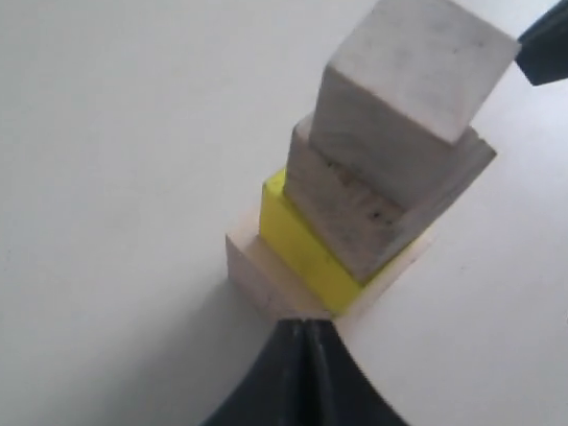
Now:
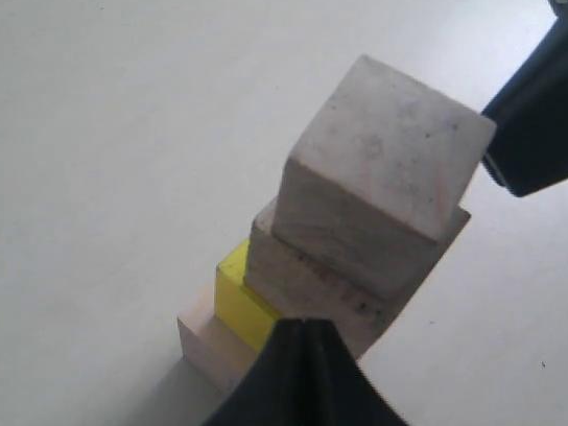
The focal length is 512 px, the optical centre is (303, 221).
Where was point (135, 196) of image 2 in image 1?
[189, 128]
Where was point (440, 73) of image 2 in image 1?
[497, 19]
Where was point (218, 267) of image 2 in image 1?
[265, 184]
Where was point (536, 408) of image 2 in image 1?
[560, 352]
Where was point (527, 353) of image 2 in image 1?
[558, 300]
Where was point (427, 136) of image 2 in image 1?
[455, 52]
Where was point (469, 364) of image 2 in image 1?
[497, 306]
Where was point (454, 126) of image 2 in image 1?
[480, 44]
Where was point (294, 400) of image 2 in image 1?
on the gripper
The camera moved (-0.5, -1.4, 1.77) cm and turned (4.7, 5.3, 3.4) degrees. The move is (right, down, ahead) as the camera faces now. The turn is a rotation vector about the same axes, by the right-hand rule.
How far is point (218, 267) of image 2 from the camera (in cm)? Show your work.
Same point in image 1: (265, 184)
Lens distortion: small
With the camera's turn undone = (265, 184) rotated by (-4.7, -5.3, -3.4) degrees = (216, 230)
Parallax in y = 230 − 267 = -37 px
Pixels from centre = 230 − 221 = 9 px
Depth = (focal length × move down − pixels from centre × move ahead) / parallax = (512 × (-1.4) − 9 × 1.77) / (-37) = (-716.8 − 15.93) / (-37) = -732.73 / (-37) = 19.8 cm
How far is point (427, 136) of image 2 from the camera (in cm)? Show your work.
Same point in image 1: (455, 52)
Lens distortion: small
With the camera's turn undone = (455, 52) rotated by (-4.7, -5.3, -3.4) degrees = (393, 94)
Parallax in y = 94 − 136 = -42 px
Pixels from centre = 94 − 221 = -127 px
Depth = (focal length × move down − pixels from centre × move ahead) / parallax = (512 × (-1.4) − (-127) × 1.77) / (-42) = (-716.8 − (-224.79)) / (-42) = -492.01 / (-42) = 11.7 cm
